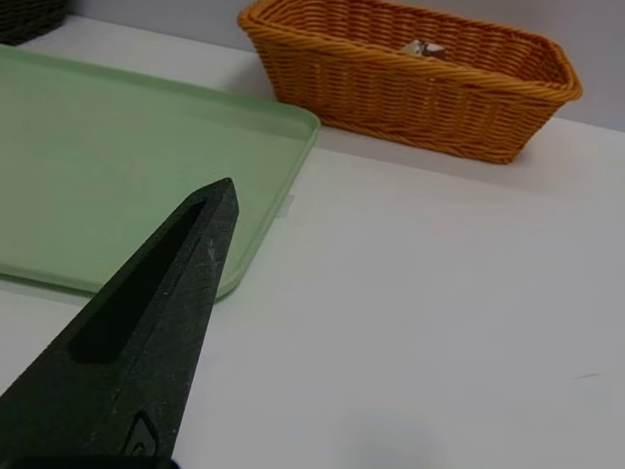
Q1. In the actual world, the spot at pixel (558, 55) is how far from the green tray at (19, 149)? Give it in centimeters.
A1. That's roughly 45cm.

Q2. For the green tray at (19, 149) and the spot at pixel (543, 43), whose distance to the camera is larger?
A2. It's the spot at pixel (543, 43).

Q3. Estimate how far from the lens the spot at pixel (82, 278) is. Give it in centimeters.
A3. That's 30cm.

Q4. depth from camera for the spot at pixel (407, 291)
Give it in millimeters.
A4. 325mm from the camera.

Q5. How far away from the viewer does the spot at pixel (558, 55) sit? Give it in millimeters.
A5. Approximately 493mm.

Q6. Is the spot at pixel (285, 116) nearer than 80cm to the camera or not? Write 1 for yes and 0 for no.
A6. 1

